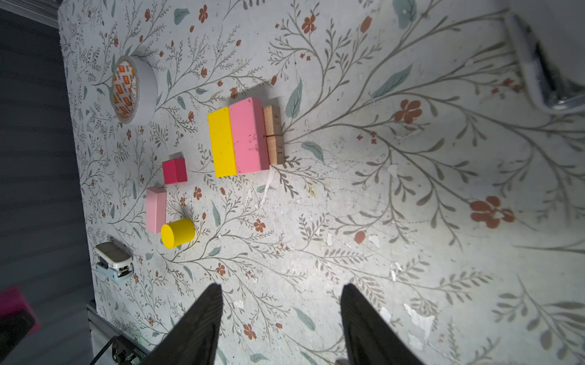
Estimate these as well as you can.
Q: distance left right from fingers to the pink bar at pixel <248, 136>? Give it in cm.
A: left by 2.8 centimetres
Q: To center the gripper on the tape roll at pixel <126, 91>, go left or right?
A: left
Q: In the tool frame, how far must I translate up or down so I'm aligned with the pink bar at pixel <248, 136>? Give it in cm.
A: up by 3.7 centimetres
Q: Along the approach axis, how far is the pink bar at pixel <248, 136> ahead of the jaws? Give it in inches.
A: 4.5 inches
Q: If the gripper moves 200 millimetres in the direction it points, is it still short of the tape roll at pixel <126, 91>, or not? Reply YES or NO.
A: YES
